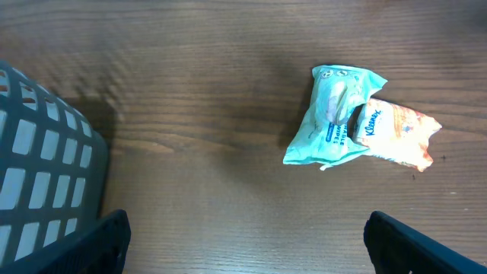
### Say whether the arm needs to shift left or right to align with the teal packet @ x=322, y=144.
right

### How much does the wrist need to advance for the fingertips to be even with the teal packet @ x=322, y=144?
130mm

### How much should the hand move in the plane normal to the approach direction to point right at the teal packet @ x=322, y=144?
71mm to the right, then 34mm down

